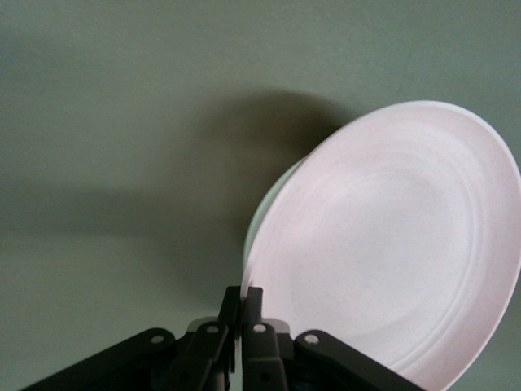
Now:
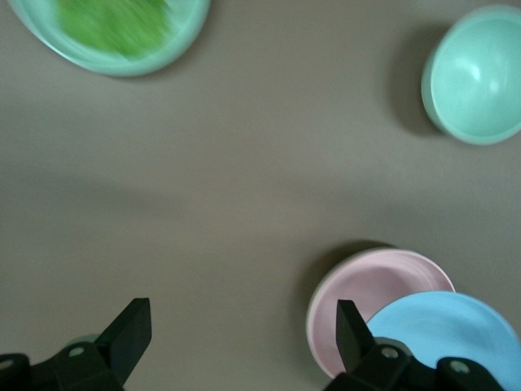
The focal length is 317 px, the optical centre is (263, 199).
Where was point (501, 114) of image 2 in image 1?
out of view
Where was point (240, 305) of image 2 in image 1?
[139, 250]
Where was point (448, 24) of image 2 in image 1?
out of view
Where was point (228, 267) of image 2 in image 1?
[105, 191]
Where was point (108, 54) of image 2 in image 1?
out of view
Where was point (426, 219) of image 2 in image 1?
[429, 93]
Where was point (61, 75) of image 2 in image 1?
out of view
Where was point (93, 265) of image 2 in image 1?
out of view
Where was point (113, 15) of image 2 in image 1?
out of view
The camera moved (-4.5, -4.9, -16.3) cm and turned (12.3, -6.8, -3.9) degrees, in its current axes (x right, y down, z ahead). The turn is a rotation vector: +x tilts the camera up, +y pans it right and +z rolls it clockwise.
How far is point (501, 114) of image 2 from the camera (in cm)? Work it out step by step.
Same point in image 1: out of view, so can't triangulate
Depth ≈ 37.7 cm
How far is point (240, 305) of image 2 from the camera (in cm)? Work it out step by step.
Same point in image 1: (139, 250)
Lens distortion: small
Corrected for the turn = (139, 250) rotated by (-12.3, 6.8, 3.9) degrees = (170, 312)
Shift in x = 170 - 240 = -70 px
Pixels from centre = 170 - 263 = -93 px
Depth = (focal length · move right - pixels from centre · move ahead) / shift = (317 · (-4.5) - (-93) · (-16.3)) / (-70) = (-1426.5 - 1515.9) / (-70) = -2942.4 / (-70) = 42.0 cm
